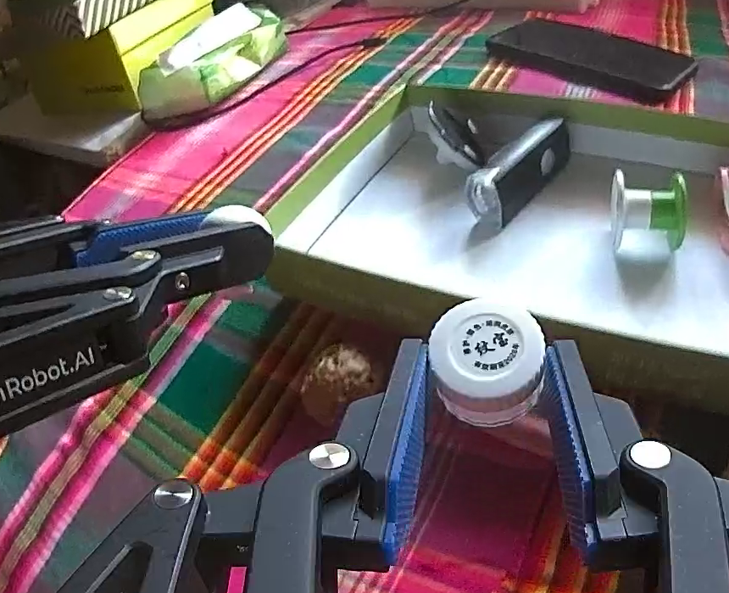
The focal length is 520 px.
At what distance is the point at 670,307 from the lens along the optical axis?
0.183 m

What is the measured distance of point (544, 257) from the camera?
0.219m

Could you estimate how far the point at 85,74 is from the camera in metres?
0.483

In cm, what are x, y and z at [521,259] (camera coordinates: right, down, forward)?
(6.9, -1.6, 22.2)

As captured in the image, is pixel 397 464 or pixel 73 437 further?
pixel 73 437

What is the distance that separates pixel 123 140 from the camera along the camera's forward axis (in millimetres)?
438

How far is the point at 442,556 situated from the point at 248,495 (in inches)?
3.63

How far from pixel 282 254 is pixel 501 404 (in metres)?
0.124

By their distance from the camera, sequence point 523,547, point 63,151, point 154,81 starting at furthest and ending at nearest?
point 63,151
point 154,81
point 523,547

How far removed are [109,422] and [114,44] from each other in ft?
1.239

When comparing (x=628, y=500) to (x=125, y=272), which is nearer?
(x=628, y=500)

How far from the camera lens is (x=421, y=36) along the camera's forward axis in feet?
1.446

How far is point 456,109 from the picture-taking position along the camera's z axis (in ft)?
0.932

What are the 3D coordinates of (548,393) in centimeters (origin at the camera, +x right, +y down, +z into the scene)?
(3.9, 2.2, 10.8)

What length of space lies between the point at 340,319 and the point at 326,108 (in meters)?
0.205

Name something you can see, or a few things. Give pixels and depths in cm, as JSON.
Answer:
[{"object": "small white-capped bottle", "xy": [486, 360], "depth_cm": 11.2}]

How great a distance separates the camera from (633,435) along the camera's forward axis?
82 mm

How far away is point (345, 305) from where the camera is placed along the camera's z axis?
0.213 metres
